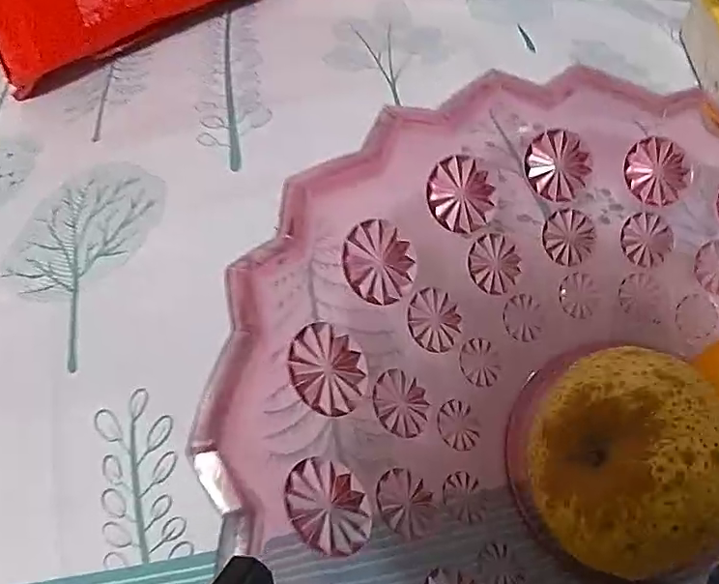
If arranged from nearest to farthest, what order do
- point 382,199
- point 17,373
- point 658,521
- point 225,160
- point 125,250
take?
1. point 658,521
2. point 382,199
3. point 17,373
4. point 125,250
5. point 225,160

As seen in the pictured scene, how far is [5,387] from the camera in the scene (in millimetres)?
243

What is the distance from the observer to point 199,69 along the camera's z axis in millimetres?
355

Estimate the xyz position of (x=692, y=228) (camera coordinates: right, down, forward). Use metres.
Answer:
(0.136, -0.031, 0.220)

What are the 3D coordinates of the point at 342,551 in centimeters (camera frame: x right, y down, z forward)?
(-0.6, 6.8, 14.8)

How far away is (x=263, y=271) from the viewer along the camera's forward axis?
0.174 m

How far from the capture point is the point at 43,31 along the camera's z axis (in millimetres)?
331

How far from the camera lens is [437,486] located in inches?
7.27

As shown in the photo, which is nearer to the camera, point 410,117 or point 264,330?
point 264,330

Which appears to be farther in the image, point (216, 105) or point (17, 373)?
point (216, 105)

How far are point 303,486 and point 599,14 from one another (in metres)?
0.377

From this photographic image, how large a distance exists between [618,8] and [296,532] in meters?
0.412

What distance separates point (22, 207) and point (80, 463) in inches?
6.69

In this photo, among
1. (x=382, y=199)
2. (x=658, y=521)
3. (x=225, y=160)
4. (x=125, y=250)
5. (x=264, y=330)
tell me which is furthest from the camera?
(x=225, y=160)

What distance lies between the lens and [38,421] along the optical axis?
232 millimetres

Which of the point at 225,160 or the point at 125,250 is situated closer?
the point at 125,250

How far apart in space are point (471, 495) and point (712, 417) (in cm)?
8.5

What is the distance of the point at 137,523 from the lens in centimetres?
20.4

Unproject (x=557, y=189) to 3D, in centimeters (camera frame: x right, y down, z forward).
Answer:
(7.6, -4.3, 22.6)

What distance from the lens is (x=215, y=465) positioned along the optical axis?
0.141 metres

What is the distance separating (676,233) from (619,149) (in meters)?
0.043

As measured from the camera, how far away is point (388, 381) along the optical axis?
193mm

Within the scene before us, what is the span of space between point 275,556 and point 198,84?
0.977ft
